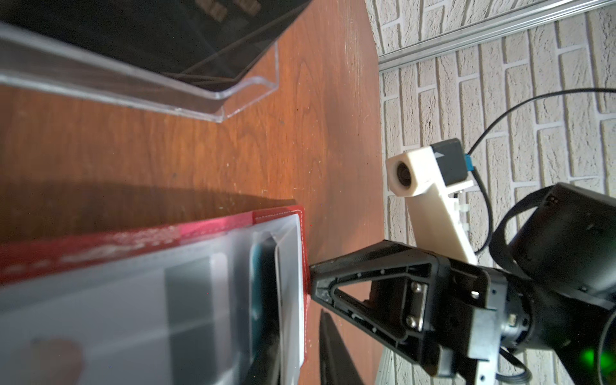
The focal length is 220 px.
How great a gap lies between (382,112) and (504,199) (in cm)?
37.1

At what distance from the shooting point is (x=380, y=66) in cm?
63.8

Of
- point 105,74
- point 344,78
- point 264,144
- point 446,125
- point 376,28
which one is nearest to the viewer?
point 105,74

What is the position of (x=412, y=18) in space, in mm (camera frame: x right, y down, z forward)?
(265, -407, 516)

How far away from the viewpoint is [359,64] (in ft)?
1.24

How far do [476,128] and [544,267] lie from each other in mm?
525

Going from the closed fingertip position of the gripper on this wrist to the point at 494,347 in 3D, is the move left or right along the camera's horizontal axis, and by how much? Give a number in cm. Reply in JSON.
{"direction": "right", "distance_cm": 11.0}

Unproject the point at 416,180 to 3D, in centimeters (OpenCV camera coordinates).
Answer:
(8.1, -1.3, 15.2)

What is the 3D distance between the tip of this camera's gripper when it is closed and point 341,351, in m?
0.03

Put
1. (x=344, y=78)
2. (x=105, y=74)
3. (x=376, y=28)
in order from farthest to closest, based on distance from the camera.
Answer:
(x=376, y=28), (x=344, y=78), (x=105, y=74)

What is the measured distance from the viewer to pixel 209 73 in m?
0.07

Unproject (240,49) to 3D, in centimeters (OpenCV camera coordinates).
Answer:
(-1.9, -4.2, 6.5)

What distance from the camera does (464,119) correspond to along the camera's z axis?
0.56 meters

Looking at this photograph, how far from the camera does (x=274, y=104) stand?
134 mm

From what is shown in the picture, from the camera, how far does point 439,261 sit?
0.456 ft

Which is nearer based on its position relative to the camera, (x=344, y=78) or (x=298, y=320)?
(x=298, y=320)

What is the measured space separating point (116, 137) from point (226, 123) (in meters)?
0.04

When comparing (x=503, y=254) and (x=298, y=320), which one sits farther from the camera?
(x=503, y=254)

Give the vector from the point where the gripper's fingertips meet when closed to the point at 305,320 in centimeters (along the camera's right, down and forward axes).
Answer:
(0.3, 2.7, 5.6)

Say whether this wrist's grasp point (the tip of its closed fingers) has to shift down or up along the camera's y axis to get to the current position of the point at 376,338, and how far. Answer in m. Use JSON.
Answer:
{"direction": "down", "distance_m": 0.034}

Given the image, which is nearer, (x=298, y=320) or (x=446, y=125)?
(x=298, y=320)

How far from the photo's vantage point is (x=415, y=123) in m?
0.61

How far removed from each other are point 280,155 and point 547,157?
0.67 metres

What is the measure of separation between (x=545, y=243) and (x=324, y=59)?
0.754 feet

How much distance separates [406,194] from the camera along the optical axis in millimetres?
165

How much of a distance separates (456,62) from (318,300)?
70.9 cm

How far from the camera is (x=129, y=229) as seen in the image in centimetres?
6.3
